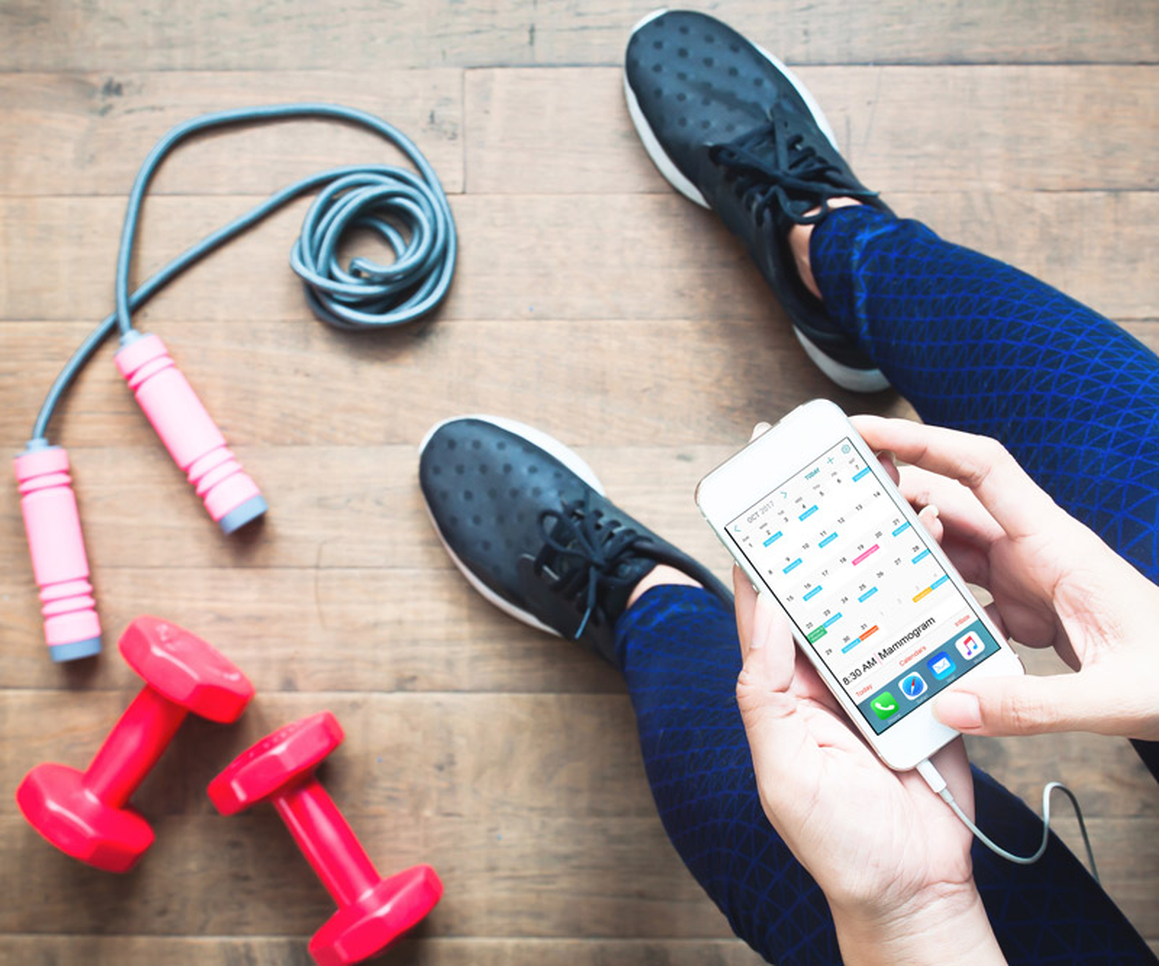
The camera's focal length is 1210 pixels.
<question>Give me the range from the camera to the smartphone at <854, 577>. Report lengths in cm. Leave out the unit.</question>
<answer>47.5</answer>
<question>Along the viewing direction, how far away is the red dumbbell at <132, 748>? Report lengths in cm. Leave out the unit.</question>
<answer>61.7</answer>
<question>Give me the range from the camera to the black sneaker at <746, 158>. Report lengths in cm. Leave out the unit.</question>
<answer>63.6</answer>
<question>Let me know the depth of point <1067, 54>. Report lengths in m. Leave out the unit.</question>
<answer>0.660</answer>
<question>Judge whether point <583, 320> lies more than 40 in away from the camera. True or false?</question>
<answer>false</answer>
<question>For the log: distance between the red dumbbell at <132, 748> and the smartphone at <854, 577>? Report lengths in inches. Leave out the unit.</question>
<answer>14.8</answer>
